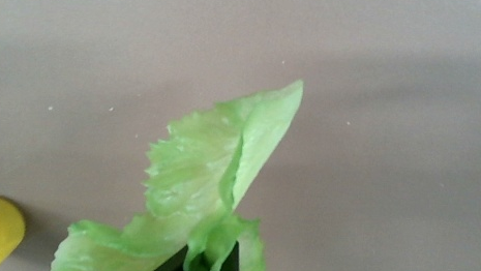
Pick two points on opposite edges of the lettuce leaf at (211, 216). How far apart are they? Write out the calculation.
Physical span ~ 6.1 cm
Edge pixels: (148, 155), (264, 267)
Span in the image = sqrt((264 - 148)**2 + (267 - 155)**2) = 161 px
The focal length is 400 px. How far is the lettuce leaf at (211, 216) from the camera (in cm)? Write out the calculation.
Distance from the camera = focal length * physical span / span in the image = 400 * 6.1 / 161 = 15.2 cm
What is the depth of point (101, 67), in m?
0.271
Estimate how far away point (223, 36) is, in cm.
26.4
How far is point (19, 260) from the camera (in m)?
0.315
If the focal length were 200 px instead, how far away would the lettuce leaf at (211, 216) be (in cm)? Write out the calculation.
Distance from the camera = focal length * physical span / span in the image = 200 * 6.1 / 161 = 7.6 cm
